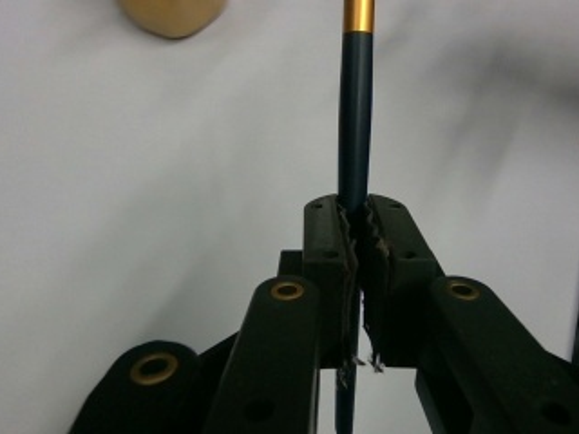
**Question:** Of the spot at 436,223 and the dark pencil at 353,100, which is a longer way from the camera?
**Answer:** The spot at 436,223

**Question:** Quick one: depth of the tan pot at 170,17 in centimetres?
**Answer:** 26.5 centimeters

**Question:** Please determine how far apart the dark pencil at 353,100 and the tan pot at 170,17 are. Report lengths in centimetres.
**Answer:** 23.0 centimeters

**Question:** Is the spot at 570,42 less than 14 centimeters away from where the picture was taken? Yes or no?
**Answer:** No

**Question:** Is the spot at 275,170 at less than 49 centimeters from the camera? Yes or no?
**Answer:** Yes

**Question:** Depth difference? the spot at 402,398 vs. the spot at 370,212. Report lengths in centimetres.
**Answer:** 10.6 centimeters

